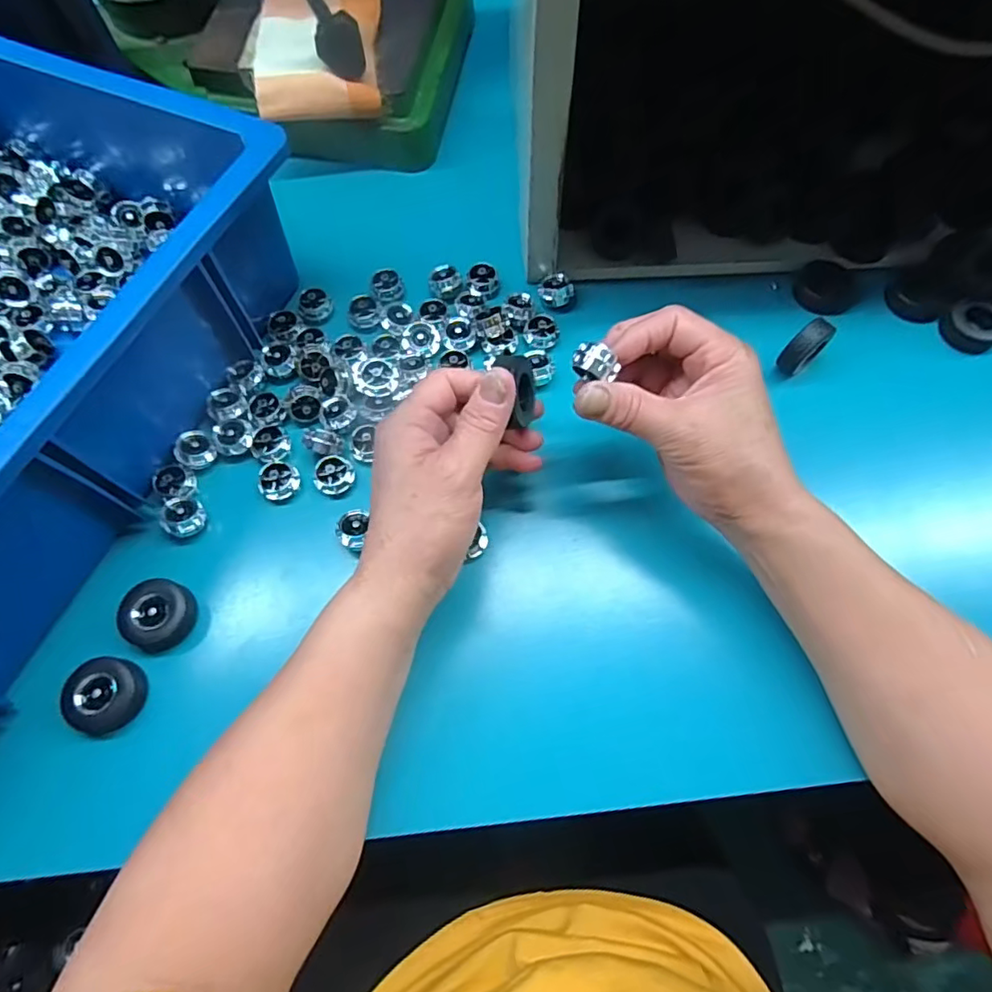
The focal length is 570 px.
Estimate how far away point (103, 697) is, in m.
0.297
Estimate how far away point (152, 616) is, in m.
0.314
